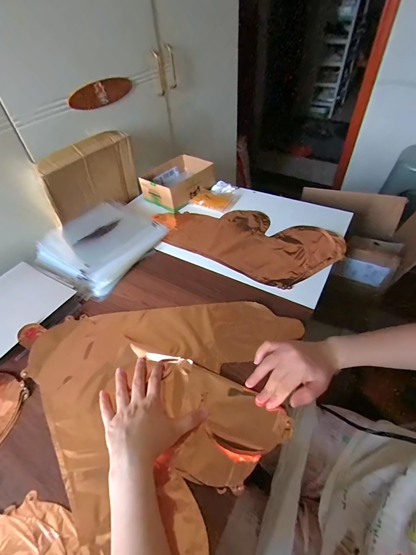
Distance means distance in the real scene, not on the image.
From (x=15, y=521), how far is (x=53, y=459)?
0.207 ft

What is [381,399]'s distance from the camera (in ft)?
1.735

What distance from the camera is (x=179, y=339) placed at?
45.4 centimetres

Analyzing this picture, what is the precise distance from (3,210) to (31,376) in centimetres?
43.9

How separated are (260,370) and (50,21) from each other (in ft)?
3.321

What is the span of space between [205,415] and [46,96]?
1042mm

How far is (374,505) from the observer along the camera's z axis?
369 mm

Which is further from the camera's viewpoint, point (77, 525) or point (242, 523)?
point (242, 523)

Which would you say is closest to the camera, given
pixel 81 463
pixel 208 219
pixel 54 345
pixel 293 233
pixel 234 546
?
pixel 81 463

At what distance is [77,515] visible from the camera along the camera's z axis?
0.305 meters

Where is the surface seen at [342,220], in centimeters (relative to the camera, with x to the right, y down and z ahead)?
(36.9, -15.6, 73.2)

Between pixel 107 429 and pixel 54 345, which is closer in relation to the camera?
pixel 107 429

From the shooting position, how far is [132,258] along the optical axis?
59.1cm

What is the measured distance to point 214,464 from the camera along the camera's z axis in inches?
12.88

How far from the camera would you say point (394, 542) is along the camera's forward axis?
26.3 centimetres

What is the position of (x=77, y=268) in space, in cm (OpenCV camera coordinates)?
(-27.7, -2.0, 56.3)

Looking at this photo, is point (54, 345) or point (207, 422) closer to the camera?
point (207, 422)

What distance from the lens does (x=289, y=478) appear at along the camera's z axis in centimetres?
43.8

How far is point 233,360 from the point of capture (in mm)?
425

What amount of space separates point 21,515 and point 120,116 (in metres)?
0.843

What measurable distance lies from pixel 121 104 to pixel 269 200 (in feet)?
1.601

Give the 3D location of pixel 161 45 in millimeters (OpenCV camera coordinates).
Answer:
(-128, -645, 738)

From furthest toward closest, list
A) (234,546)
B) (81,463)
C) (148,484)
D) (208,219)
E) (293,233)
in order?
(208,219) > (293,233) > (234,546) > (81,463) > (148,484)
